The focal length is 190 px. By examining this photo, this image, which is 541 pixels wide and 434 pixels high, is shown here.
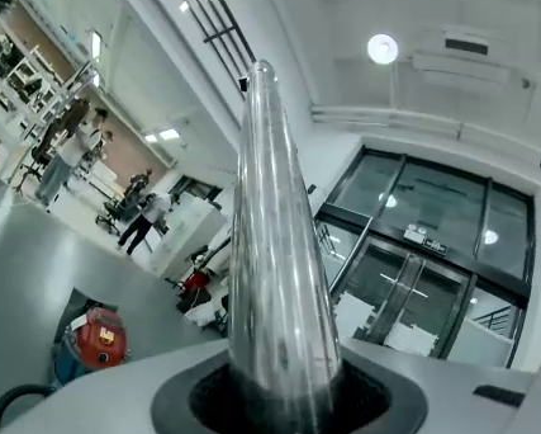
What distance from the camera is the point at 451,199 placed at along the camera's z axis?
253.8cm

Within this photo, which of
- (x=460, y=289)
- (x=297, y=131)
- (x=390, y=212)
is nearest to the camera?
(x=460, y=289)

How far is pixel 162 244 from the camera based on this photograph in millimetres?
3864

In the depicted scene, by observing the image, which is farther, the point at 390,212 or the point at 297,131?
the point at 297,131

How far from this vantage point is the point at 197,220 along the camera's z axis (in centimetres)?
373.6

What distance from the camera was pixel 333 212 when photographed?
3.315m

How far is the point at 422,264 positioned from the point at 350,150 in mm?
2573

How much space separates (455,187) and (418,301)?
227.7 centimetres

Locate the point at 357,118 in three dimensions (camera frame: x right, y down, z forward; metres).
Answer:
(1.843, -2.177, 3.778)

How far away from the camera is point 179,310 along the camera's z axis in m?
2.329

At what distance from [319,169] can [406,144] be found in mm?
1795

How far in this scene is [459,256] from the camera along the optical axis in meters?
1.910

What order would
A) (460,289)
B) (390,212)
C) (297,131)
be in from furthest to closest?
(297,131), (390,212), (460,289)

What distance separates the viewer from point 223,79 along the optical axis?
2.503m

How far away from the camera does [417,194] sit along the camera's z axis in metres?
2.903

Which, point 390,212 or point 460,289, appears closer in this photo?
point 460,289

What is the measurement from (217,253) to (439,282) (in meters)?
3.213

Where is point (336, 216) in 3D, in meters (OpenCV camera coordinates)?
(1.146, -0.026, 3.253)

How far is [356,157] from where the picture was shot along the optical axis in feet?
12.765

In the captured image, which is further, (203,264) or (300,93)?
(300,93)

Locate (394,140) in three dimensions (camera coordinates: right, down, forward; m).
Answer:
(2.418, -1.592, 3.324)

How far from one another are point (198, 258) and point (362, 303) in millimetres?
2662

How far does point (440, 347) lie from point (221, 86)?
4462mm
